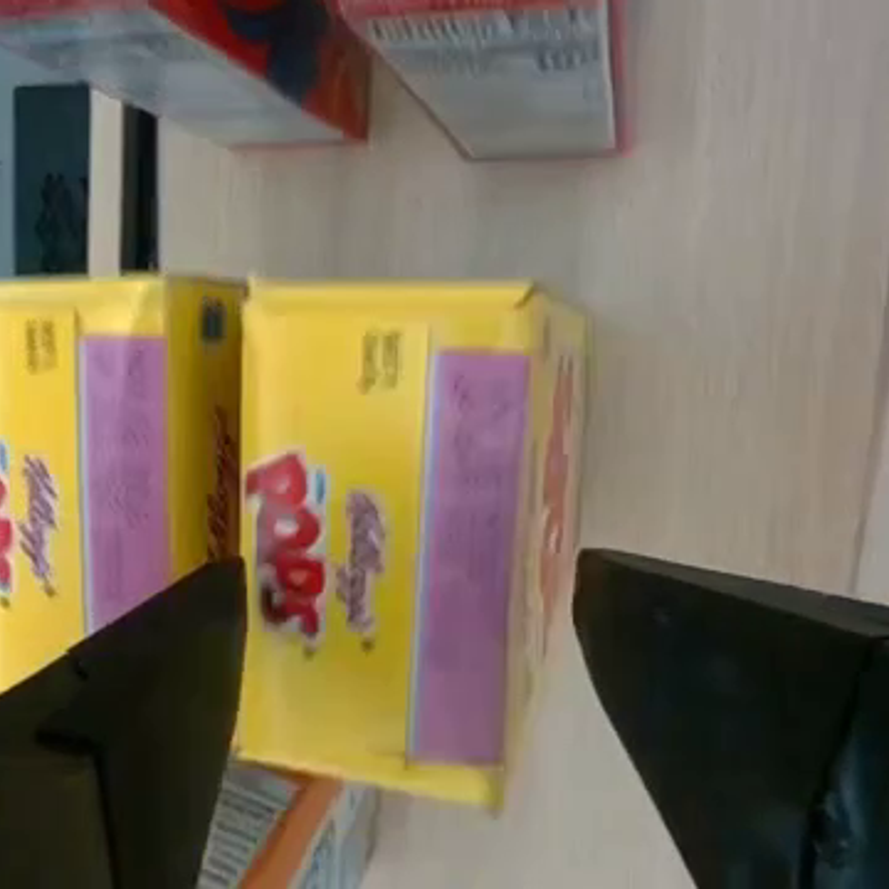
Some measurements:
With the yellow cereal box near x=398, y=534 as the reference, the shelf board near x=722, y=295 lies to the right in the picture.
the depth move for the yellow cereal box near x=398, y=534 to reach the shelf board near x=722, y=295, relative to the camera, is farther
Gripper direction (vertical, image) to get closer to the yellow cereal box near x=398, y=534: up.
